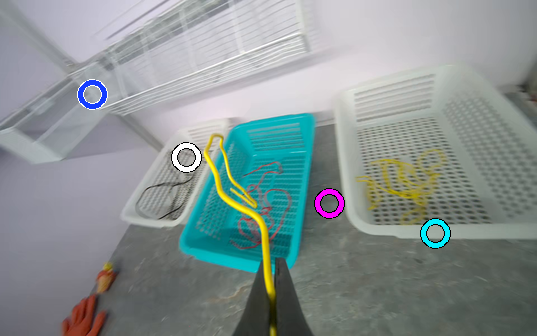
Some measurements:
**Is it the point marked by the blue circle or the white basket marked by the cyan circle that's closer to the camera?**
The white basket marked by the cyan circle.

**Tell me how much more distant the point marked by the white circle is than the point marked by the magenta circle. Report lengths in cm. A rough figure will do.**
30 centimeters.

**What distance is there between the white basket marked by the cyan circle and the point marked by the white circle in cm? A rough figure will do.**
73 centimeters.

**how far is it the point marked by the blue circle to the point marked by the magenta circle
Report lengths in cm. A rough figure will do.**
70 centimeters.

